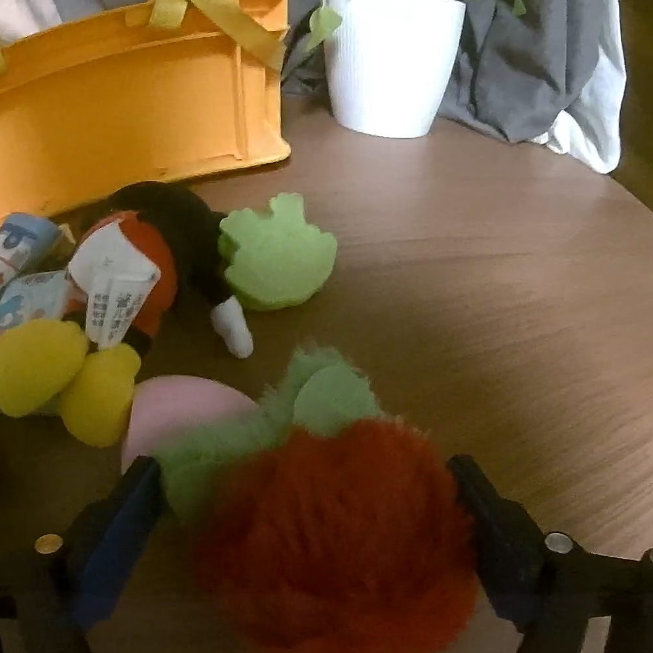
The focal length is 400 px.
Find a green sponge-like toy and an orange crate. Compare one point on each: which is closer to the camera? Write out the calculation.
Green sponge-like toy: pixel (280, 259), depth ≈ 17.9 cm
Orange crate: pixel (105, 102), depth ≈ 20.4 cm
Depths: 17.9 < 20.4
Answer: green sponge-like toy
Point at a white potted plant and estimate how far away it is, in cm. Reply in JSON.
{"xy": [389, 19], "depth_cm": 24.9}
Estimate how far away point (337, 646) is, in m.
0.071
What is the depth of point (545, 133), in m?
0.380
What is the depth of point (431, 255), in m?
0.227
